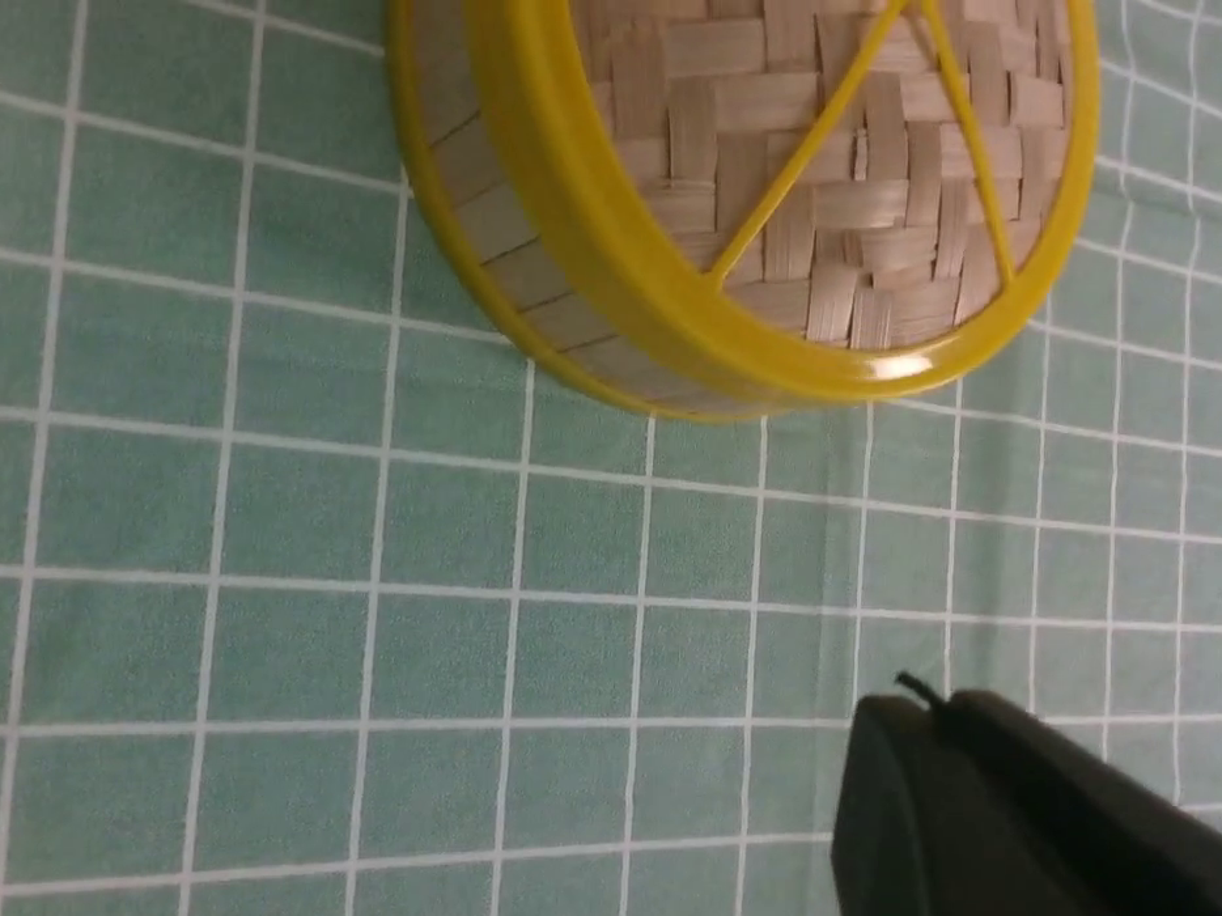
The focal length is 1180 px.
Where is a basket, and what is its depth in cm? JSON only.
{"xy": [754, 187], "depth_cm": 30.2}
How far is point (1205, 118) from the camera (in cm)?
54.9
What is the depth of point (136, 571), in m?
0.32
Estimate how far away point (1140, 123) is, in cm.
52.5
